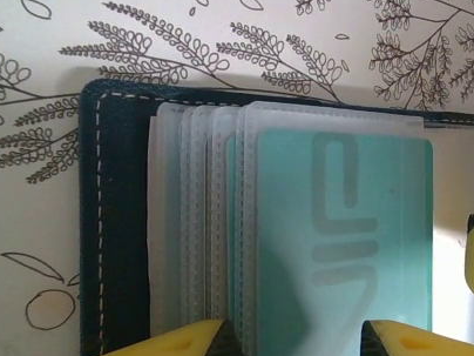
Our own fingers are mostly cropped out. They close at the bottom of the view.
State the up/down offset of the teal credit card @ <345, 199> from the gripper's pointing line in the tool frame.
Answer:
19 millimeters up
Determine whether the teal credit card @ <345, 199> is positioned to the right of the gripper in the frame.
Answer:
yep
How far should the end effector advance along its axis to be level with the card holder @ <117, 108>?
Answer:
20 millimeters
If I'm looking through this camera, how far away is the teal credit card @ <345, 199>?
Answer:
107 millimeters
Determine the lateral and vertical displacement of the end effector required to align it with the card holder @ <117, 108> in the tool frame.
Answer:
37 millimeters left, then 43 millimeters up
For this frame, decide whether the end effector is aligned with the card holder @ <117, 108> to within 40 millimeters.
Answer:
nope
